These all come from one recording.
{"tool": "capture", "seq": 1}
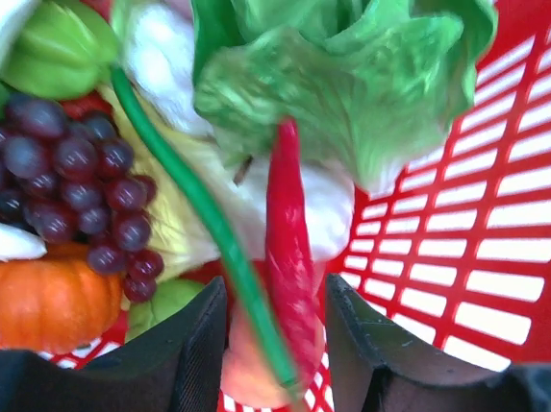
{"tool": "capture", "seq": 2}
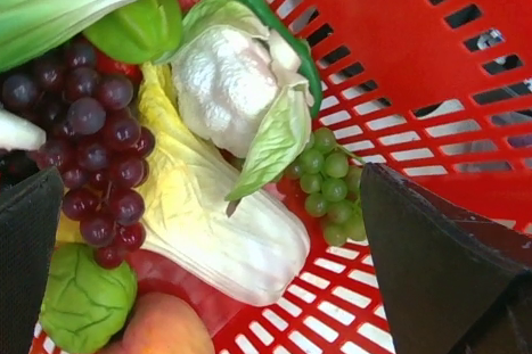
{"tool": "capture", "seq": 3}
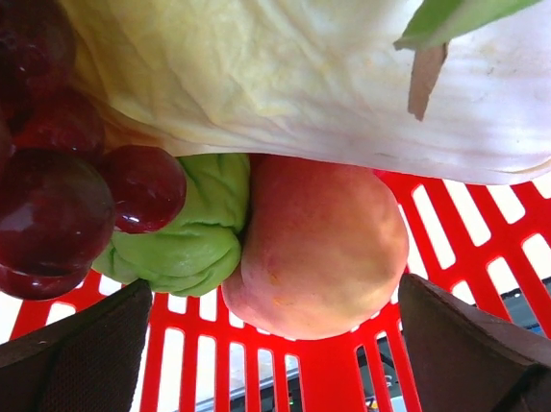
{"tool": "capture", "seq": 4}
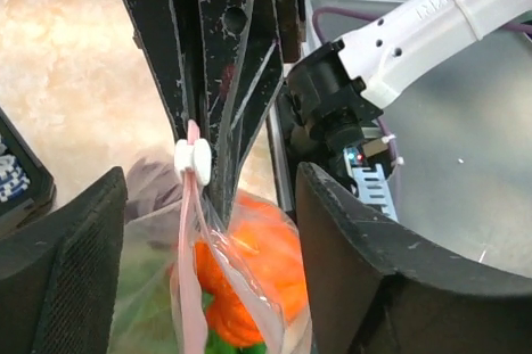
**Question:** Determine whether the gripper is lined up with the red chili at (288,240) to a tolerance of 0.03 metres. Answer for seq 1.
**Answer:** yes

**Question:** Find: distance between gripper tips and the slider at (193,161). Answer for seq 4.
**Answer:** 0.021 metres

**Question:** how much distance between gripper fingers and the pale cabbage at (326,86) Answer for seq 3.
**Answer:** 0.084 metres

